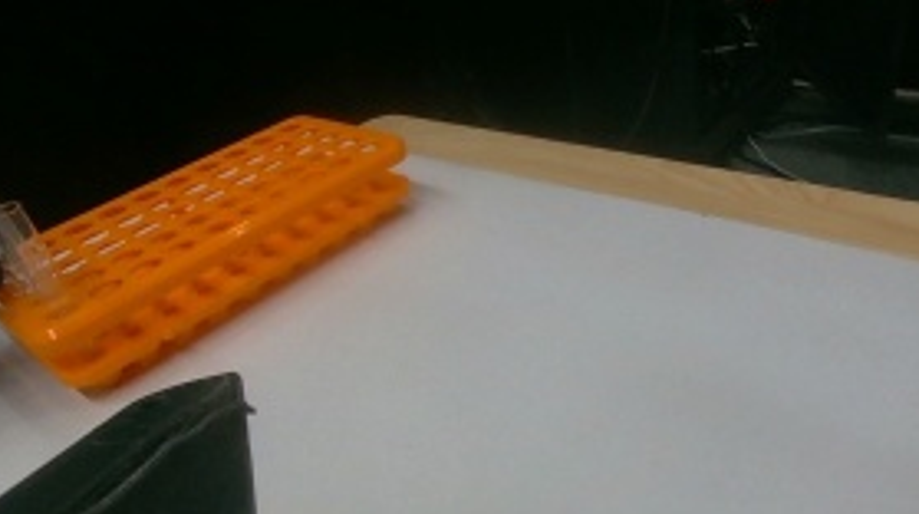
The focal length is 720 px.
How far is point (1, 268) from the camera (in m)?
0.35
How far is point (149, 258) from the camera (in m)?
0.38
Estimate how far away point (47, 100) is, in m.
0.88
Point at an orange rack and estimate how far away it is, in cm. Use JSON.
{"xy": [176, 255], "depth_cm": 38.2}
